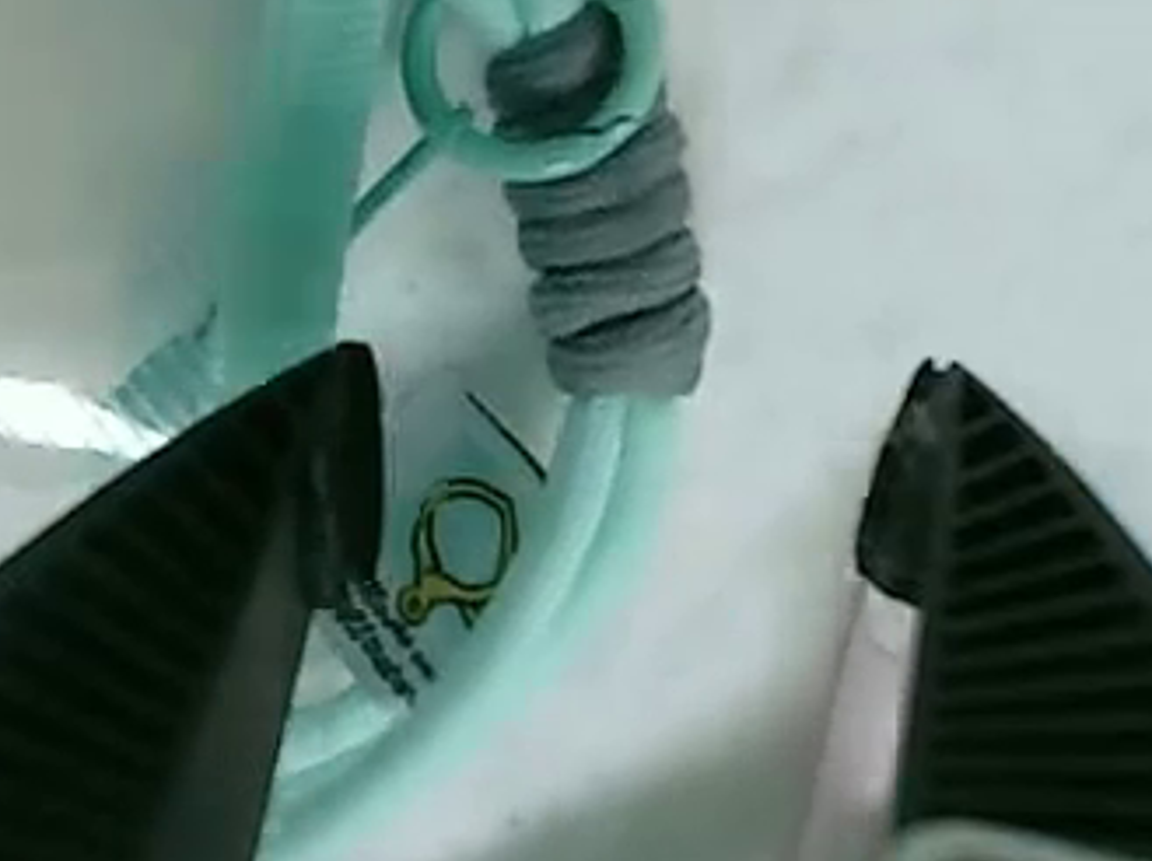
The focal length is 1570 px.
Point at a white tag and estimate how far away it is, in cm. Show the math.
Location: (460, 477)
Edges: (383, 694), (480, 402)
Apparent span = √((480 - 383)² + (694 - 402)²) = 308 px
True span ≈ 3.3 cm
Distance from the camera = focal length × true span / apparent span = 1570 × 3.3 / 308 = 16.8 cm
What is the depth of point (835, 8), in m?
0.16
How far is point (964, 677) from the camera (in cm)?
9.3
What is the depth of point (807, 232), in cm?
16.4
